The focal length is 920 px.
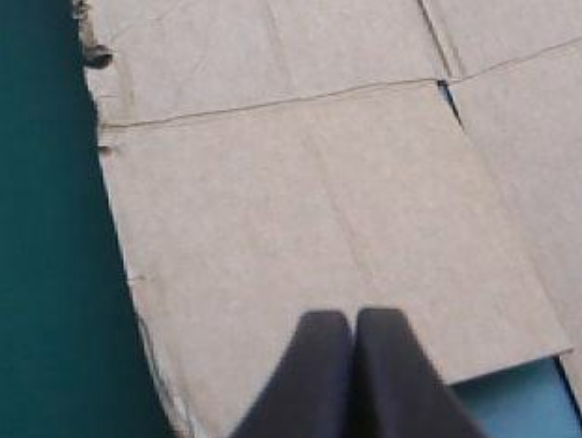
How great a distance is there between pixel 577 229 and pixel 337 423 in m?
0.174

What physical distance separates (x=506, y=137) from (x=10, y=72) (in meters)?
0.147

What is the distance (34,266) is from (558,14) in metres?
0.166

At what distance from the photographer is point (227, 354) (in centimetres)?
22.8

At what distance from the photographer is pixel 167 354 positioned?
0.227 m

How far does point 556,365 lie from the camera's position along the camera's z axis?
0.239 m

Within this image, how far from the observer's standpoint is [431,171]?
9.99 inches

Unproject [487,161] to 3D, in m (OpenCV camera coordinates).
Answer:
(0.055, -0.016, 0.257)

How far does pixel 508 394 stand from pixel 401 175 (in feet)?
0.212

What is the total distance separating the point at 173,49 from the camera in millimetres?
263

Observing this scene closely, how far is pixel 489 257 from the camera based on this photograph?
248 mm

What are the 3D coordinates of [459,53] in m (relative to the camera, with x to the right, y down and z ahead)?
(0.049, -0.049, 0.266)

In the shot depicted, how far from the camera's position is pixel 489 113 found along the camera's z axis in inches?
10.24

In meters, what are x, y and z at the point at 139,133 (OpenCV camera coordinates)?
(-0.041, -0.023, 0.250)

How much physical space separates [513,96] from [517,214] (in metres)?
0.035

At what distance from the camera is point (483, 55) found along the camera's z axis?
10.44 inches

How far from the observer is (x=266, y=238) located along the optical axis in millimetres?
241

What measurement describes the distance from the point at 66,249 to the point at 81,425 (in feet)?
0.153
